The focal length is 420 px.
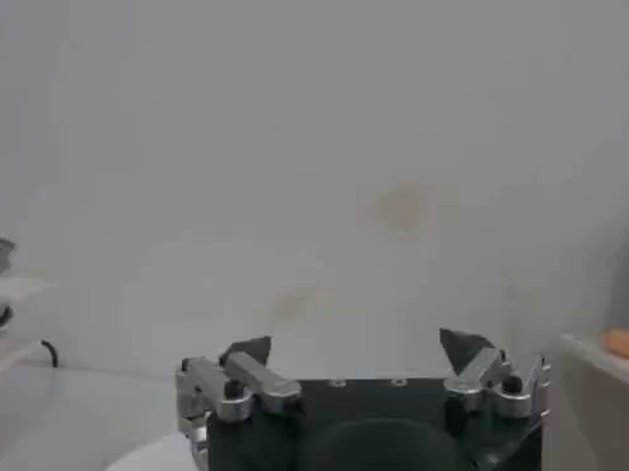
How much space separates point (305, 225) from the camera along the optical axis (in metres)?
0.67

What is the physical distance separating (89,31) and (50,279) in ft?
1.28

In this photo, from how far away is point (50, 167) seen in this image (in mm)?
674

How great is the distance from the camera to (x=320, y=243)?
26.22 inches

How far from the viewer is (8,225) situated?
0.68 metres

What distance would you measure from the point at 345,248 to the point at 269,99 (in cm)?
26.1

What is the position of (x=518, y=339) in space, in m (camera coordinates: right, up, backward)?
(0.337, -0.173, -0.667)

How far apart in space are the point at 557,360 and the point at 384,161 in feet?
1.44

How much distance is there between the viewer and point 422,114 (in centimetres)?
64.8

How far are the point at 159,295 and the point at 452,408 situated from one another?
0.63 metres

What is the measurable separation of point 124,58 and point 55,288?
378 millimetres

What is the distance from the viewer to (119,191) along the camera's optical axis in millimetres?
672

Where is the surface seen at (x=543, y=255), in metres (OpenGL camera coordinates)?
(0.374, -0.032, -0.656)

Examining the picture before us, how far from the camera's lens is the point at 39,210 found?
0.68 m

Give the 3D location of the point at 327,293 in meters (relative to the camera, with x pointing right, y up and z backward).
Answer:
(0.022, -0.094, -0.670)

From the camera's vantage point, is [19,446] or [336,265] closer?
[19,446]

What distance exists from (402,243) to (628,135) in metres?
0.41

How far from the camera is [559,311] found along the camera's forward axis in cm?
66.2

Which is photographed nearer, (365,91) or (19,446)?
(19,446)

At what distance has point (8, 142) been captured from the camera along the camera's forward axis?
0.67m
